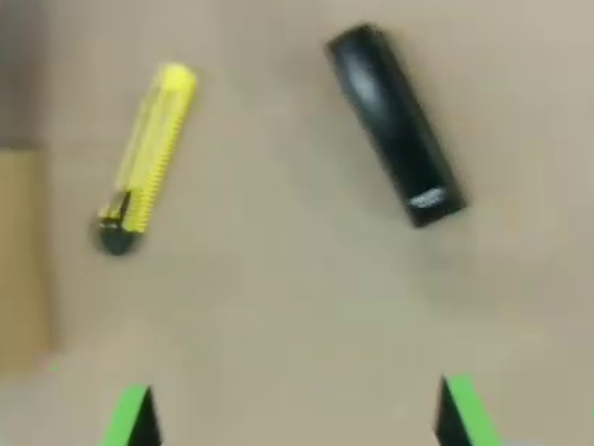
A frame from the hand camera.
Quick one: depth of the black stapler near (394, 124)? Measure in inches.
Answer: About 10.4 in
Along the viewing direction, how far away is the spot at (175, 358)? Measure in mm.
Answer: About 376 mm
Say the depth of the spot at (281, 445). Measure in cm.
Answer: About 35.4 cm
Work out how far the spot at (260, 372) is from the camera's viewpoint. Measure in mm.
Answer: About 353 mm
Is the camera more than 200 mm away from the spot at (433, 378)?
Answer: Yes
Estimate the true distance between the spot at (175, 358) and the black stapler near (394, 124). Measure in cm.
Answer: About 23.5 cm
